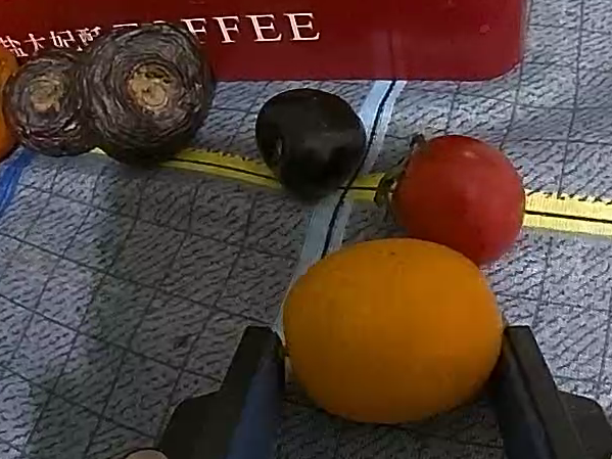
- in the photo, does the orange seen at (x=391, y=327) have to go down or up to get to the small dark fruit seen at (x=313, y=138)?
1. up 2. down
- 1
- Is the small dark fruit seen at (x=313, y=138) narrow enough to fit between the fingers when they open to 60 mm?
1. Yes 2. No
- 1
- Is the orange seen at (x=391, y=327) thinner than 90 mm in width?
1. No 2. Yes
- 2
